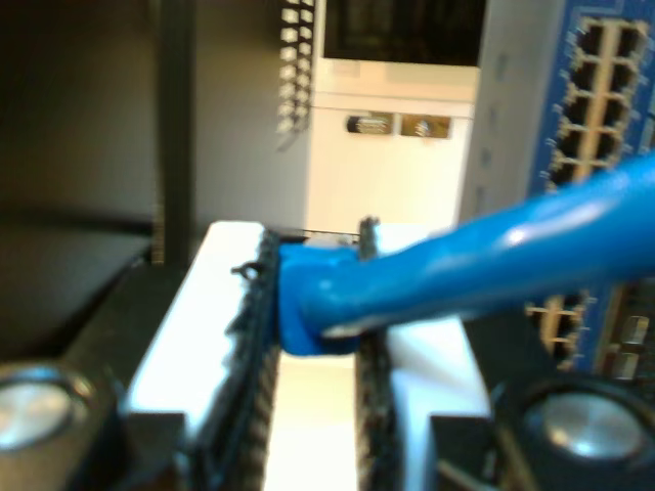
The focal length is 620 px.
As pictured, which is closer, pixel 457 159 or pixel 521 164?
pixel 521 164

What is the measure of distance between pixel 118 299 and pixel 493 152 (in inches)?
12.36

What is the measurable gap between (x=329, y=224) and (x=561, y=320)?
2723 millimetres

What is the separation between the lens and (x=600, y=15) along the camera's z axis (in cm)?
24.6

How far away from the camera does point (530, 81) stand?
0.956 feet

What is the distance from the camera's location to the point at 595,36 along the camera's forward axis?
0.248 metres

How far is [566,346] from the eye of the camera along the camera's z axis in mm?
297

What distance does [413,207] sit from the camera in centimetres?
295.5

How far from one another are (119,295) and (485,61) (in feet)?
1.314

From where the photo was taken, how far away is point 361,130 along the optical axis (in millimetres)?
2982

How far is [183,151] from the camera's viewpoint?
0.294 meters

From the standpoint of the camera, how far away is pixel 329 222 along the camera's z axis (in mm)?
3010

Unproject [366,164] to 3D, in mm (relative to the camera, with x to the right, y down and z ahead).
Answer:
(151, -380, 2978)

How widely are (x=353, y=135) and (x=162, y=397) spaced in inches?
117.01

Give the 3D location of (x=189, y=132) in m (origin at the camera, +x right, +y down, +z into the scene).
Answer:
(-0.068, -0.052, 0.293)

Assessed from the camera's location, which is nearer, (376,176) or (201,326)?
(201,326)

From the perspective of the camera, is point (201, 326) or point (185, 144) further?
point (185, 144)

